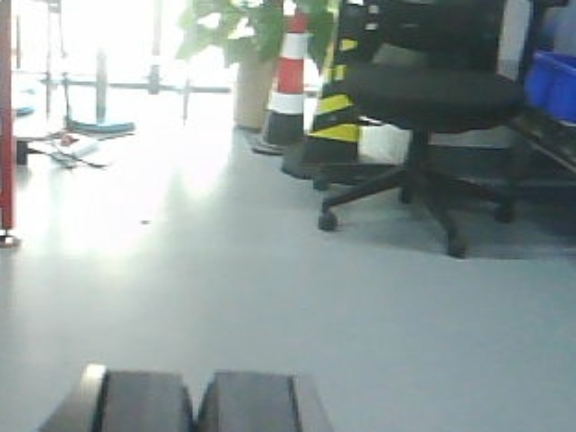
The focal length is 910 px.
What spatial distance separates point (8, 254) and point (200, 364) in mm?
725

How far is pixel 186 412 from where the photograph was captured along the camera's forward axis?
0.370 feet

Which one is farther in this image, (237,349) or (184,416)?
(237,349)

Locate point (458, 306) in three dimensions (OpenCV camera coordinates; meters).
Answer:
(0.411, 0.221, 2.283)

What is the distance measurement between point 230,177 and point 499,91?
0.930m

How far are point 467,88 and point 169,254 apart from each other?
935 mm

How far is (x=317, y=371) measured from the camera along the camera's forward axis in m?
1.913

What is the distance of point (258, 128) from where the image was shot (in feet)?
11.904

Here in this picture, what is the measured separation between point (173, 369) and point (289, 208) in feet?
3.445

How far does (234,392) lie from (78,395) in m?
0.020

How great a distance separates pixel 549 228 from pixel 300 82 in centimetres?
103.1

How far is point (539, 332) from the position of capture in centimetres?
219.4

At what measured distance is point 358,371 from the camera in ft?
6.347

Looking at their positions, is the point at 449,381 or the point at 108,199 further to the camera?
the point at 108,199

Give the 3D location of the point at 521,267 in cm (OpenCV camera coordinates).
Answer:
(62.2, 14.0, 255.1)

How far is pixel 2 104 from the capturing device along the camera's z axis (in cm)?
223.6

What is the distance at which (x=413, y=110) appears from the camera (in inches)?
97.40

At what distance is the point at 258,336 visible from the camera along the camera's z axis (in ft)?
6.661

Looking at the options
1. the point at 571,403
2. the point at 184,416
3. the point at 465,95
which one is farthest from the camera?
the point at 465,95

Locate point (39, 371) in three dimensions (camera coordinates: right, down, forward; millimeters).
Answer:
(-500, 315, 1798)

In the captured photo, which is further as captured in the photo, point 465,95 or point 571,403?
point 465,95

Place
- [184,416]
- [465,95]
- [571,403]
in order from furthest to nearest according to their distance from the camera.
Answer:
1. [465,95]
2. [571,403]
3. [184,416]

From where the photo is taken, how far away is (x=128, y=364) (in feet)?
6.073
